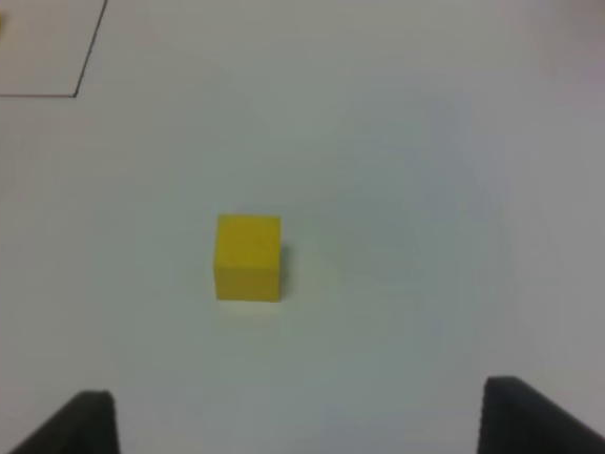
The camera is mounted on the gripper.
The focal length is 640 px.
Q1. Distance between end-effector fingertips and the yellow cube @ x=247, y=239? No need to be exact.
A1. 27 centimeters

